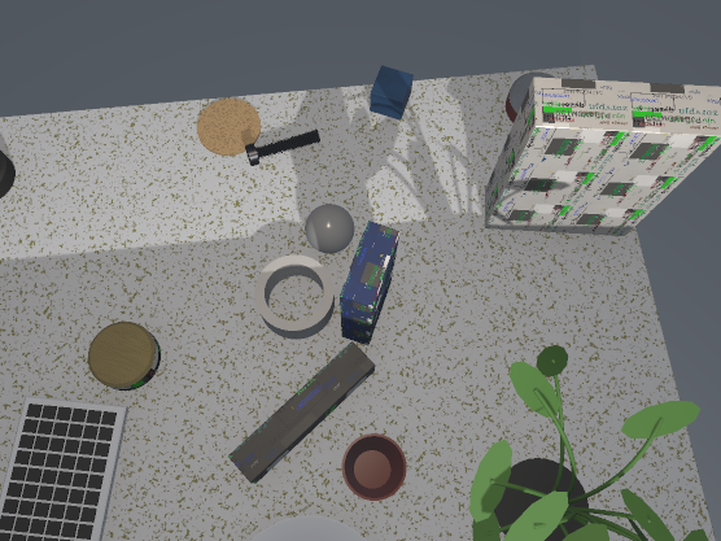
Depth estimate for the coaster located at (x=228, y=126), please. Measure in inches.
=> 38.6 in
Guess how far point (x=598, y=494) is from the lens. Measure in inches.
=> 32.5 in
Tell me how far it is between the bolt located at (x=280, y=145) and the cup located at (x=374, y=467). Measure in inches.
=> 18.0 in
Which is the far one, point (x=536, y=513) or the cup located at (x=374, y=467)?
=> the cup located at (x=374, y=467)
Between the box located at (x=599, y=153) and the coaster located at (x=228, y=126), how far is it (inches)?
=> 20.6 in
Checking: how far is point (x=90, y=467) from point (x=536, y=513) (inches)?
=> 22.0 in
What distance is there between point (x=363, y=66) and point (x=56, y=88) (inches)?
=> 32.8 in
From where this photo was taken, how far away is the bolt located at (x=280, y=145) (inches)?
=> 37.5 in
